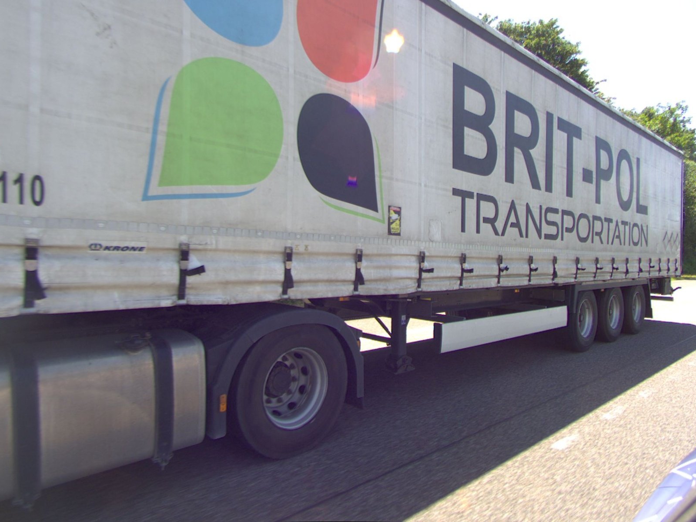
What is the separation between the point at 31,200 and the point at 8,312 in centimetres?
53

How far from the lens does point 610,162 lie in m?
7.26

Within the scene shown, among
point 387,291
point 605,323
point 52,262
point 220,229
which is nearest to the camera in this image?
point 52,262

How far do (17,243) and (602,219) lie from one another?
7482 millimetres

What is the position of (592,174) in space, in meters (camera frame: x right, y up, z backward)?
(3.79, 1.30, -6.75)

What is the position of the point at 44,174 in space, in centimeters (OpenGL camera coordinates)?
(-165, 45, -231)

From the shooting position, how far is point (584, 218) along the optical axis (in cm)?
655

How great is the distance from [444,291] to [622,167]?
5.22 m

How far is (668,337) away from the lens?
8.09 m

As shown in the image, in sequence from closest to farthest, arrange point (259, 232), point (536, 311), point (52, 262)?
point (52, 262)
point (259, 232)
point (536, 311)

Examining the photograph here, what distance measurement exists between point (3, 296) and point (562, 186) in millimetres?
6158

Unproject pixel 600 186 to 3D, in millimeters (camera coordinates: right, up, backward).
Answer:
(4017, 1132, -6926)

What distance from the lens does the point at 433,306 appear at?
4.89 meters

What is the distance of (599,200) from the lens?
6.93 m

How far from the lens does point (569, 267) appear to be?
20.5 feet

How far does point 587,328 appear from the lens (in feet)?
23.4

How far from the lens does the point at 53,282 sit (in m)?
2.15

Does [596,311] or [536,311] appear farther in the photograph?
[596,311]

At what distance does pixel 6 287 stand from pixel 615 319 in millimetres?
8568

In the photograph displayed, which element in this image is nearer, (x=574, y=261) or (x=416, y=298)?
(x=416, y=298)

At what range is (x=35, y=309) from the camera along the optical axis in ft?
6.93

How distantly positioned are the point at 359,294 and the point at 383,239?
0.51 m
